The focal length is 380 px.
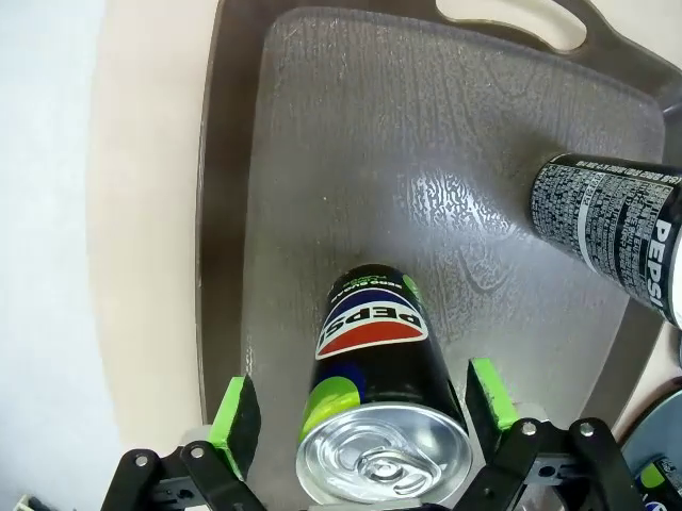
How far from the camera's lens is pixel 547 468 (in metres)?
0.09

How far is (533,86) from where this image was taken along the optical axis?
0.559ft

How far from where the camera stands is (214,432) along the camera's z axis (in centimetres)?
9.9

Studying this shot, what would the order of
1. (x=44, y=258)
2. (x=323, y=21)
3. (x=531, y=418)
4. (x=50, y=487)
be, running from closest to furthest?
(x=531, y=418), (x=323, y=21), (x=44, y=258), (x=50, y=487)

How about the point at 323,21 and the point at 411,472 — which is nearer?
the point at 411,472

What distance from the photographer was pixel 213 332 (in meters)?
0.20

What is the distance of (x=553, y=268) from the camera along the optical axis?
0.20 meters

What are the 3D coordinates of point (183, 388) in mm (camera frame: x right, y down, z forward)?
(-113, 77, 239)

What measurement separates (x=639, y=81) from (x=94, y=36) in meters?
0.32

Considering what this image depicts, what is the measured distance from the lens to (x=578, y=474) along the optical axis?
0.08m

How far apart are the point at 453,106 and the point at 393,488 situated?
0.559 ft

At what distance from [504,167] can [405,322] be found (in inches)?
4.17

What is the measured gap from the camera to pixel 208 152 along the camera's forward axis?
0.534 feet

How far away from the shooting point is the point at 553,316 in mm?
216

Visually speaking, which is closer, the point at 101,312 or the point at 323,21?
the point at 323,21

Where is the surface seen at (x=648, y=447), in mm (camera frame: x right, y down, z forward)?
(295, 170, 269)

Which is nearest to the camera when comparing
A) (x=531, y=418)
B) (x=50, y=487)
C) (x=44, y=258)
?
(x=531, y=418)

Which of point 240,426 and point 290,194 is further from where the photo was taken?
point 290,194

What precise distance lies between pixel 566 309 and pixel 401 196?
0.13 m

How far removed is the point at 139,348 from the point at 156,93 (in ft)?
0.53

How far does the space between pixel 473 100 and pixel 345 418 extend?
6.36 inches

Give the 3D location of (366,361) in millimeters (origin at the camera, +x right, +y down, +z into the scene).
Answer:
(5, 26, 116)

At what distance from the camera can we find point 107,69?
0.17 metres
